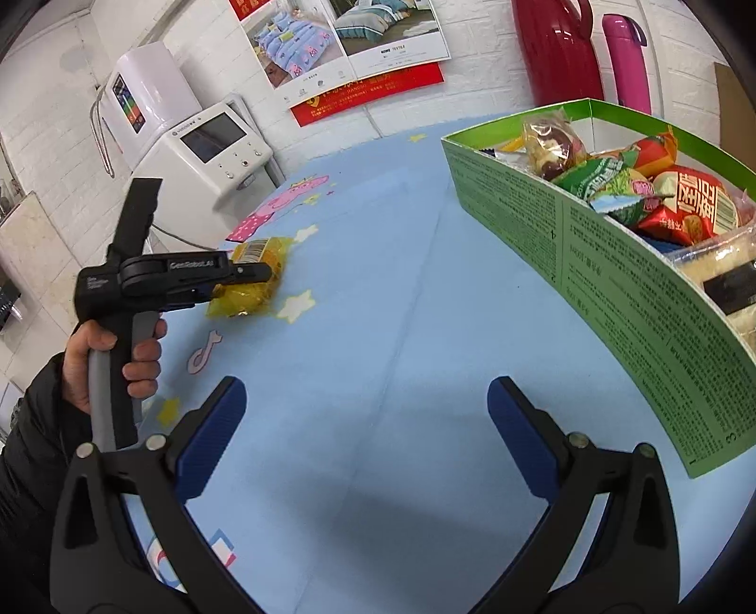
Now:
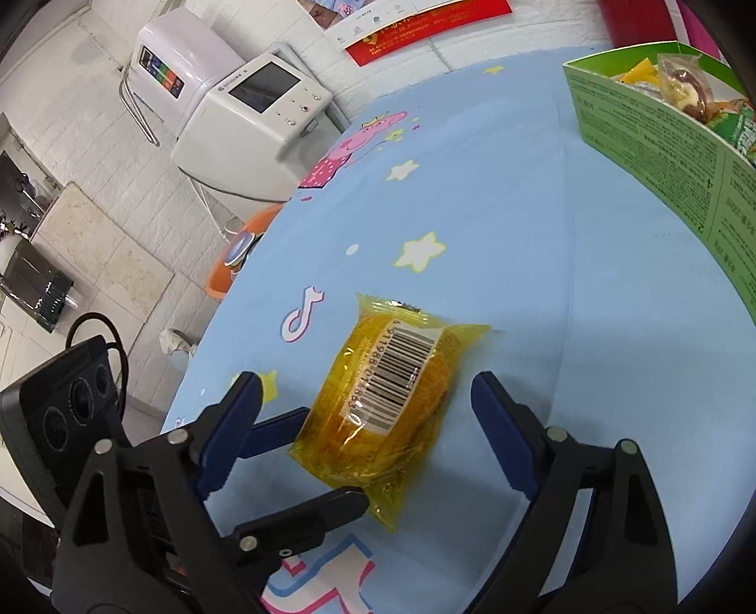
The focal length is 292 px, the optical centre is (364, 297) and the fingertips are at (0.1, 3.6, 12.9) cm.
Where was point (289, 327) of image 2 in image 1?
[194, 362]
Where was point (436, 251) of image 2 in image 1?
[308, 306]
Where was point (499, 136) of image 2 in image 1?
[390, 204]
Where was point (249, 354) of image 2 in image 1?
[162, 383]
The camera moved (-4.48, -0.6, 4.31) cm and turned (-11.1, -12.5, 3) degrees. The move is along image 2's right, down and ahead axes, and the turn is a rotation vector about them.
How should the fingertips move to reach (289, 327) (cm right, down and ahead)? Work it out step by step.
Match in image 1: (194, 362)
Lens distortion: too large to triangulate
Depth ≈ 25.0 cm
Right of the camera ≈ -6.6 cm
Down from the camera ≈ 2.7 cm
Offset = (right, down, depth) - fingertips = (-6.6, 2.7, 25.0) - (0.1, 3.6, 12.9) = (-6.7, -0.9, 12.1) cm
Would closing now pinch that exact spot? no
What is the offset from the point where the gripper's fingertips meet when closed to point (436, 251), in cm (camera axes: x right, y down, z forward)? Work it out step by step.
Match in image 1: (308, 306)
Lens distortion: small
Without the rotation = (308, 306) rotated by (11.1, 12.5, -3) degrees = (371, 250)
Disparity in x = 371 - 436 = -65 px
Pixels from centre = 371 - 364 = 7 px
Depth = (focal length * move right - pixels from centre * move ahead) / disparity = (292 * (-4.48) - 7 * 4.31) / (-65) = (-1308.16 - 30.17) / (-65) = -1338.33 / (-65) = 20.6 cm
Right of the camera ≈ 5.3 cm
Down from the camera ≈ -3.3 cm
Offset = (right, down, depth) - fingertips = (5.3, -3.3, 20.6) - (0.1, 3.6, 12.9) = (5.2, -6.9, 7.7) cm
Would closing now pinch that exact spot? no
